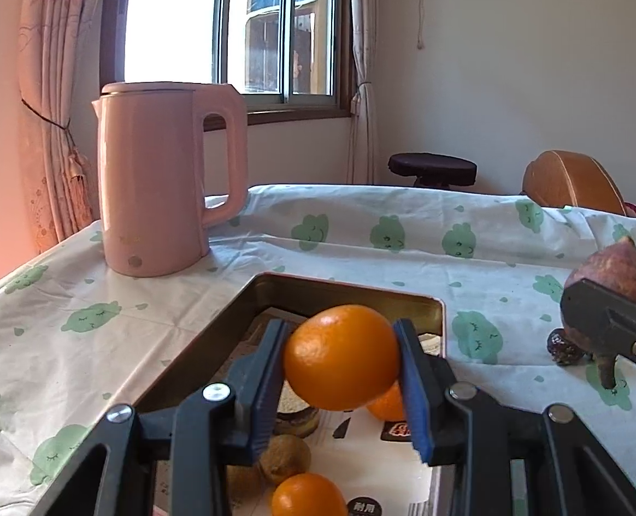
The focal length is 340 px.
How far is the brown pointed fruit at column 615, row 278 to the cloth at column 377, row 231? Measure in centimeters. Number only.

33.6

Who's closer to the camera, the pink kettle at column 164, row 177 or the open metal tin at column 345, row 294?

open metal tin

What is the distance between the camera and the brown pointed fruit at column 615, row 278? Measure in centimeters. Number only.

8.5

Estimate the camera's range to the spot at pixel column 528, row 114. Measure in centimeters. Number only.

192.4

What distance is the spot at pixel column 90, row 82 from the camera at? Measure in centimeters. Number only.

73.7

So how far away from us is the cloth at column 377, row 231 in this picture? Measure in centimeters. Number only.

41.7

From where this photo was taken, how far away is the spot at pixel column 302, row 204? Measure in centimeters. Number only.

43.9

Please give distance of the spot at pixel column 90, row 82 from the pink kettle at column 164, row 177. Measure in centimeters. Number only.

80.3

